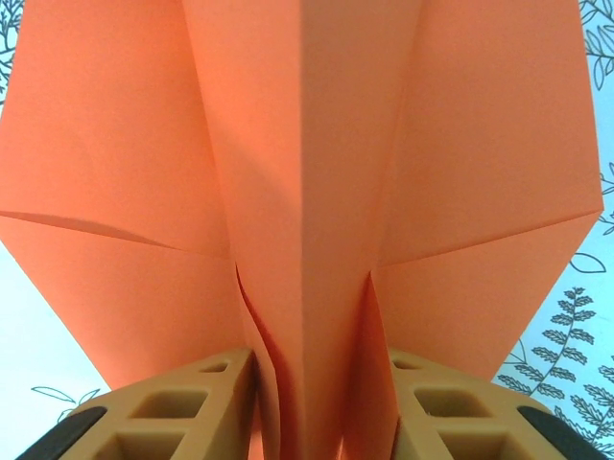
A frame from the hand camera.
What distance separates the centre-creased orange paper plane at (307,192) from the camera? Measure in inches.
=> around 2.6 in
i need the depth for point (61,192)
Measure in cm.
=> around 8.1 cm
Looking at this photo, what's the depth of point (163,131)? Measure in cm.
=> around 8.0 cm
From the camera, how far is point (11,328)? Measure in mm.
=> around 97 mm
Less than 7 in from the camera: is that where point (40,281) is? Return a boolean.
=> true
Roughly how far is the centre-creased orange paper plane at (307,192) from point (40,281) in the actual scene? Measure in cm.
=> around 6.4 cm
